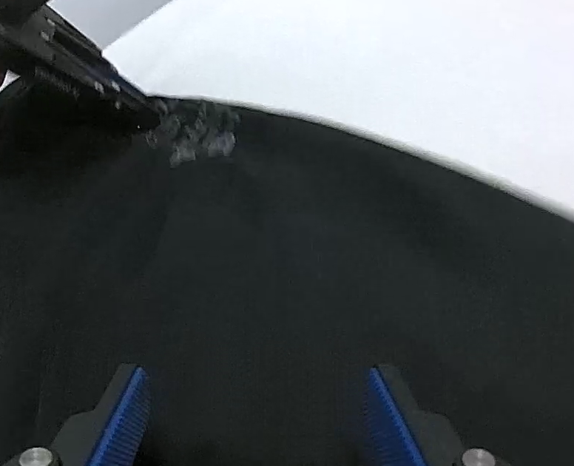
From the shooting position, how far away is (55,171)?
244mm

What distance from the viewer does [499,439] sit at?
0.143 metres

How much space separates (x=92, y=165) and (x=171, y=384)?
0.482ft

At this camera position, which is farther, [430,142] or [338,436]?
[430,142]

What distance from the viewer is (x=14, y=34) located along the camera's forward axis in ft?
0.641

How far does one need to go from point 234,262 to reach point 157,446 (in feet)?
0.283

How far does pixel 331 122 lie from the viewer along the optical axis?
0.913 feet

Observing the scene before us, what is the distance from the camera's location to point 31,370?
16.5 cm

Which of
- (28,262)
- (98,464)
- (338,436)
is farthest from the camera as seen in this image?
(28,262)

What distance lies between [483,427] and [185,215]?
163 mm

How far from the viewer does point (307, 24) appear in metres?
0.377

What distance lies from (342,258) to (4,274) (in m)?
0.168

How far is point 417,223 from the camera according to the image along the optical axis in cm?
20.9

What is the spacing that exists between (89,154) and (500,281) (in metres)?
0.231

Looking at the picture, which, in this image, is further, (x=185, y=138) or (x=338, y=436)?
(x=185, y=138)

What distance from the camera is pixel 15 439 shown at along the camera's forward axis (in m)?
0.146

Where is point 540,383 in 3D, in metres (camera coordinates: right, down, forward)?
(0.102, 0.058, 0.155)

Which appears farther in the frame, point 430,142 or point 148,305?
point 430,142

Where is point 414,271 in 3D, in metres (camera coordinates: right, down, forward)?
(0.056, 0.016, 0.194)

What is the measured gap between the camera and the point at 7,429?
14.8 cm

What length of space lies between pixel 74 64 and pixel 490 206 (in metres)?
0.234

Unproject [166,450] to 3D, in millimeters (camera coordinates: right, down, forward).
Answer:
(-40, 73, 138)

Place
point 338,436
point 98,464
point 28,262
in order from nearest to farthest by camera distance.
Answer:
point 98,464, point 338,436, point 28,262
